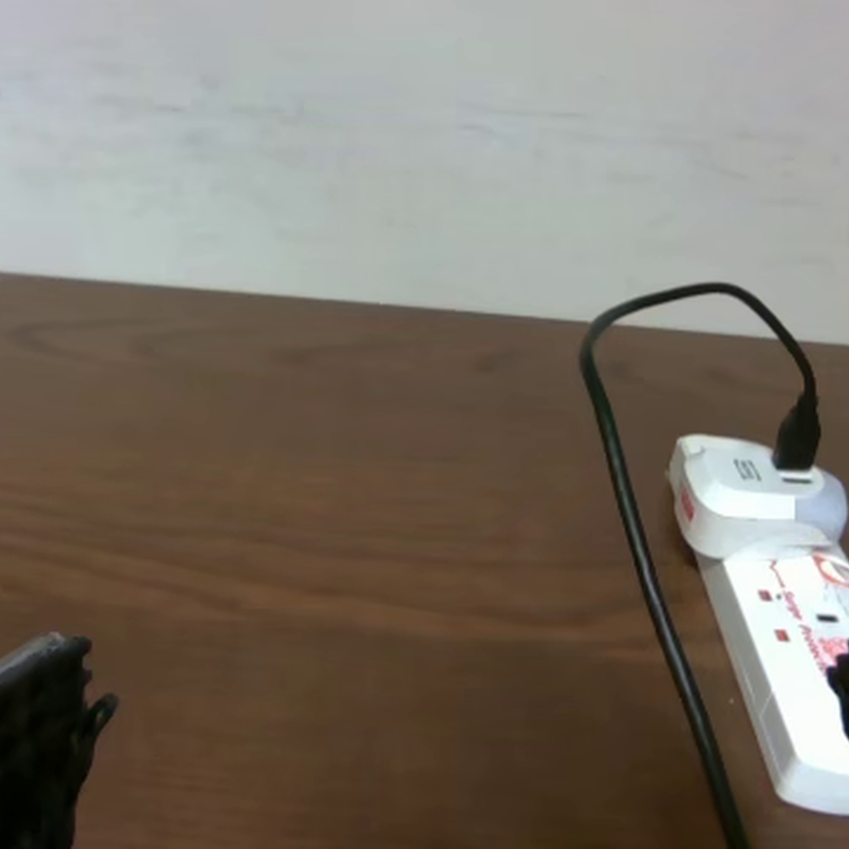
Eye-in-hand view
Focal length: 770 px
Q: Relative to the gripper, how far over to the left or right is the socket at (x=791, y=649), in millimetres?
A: 132 mm right.
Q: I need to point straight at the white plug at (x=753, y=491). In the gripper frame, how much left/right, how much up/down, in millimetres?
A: 131 mm right; 94 mm down.
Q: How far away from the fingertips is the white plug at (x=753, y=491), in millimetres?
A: 271 mm.
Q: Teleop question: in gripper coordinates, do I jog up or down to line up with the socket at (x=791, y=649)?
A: Down.
